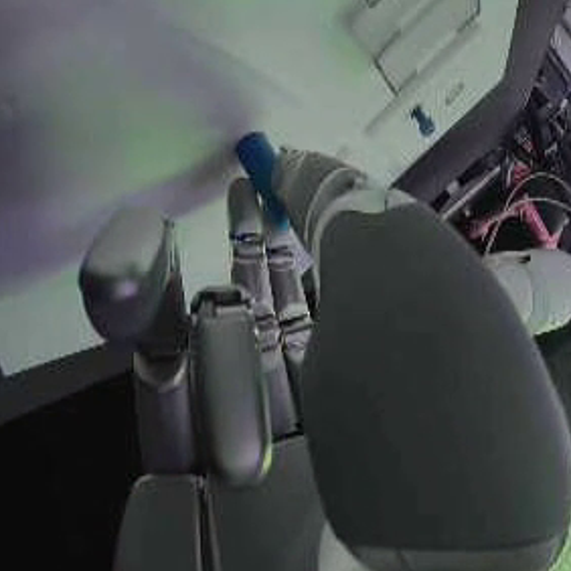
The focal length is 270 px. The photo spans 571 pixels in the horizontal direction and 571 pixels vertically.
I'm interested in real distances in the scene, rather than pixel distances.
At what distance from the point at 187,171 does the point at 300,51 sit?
0.071 meters

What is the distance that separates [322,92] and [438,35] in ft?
0.233

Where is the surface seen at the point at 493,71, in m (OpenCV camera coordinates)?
(0.214, -0.188, 0.198)

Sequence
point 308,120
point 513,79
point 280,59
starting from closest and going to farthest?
point 280,59
point 308,120
point 513,79

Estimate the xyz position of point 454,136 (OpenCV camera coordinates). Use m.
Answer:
(0.235, -0.173, 0.314)

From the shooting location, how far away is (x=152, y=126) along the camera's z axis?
10.0cm

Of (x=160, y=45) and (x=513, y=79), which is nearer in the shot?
(x=160, y=45)

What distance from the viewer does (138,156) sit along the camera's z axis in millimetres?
107

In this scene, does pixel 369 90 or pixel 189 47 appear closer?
pixel 189 47

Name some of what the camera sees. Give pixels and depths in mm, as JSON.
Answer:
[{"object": "small blue peg", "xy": [256, 177], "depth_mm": 123}]

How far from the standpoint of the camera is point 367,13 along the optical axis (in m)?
0.090

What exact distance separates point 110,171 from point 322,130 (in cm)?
12.4

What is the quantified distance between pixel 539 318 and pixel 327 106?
14.86 inches

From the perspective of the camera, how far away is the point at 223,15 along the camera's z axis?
0.077 m

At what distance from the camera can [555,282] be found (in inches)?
10.43

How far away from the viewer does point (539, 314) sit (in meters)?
0.270

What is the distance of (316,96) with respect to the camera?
0.135 m

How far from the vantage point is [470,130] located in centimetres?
33.0
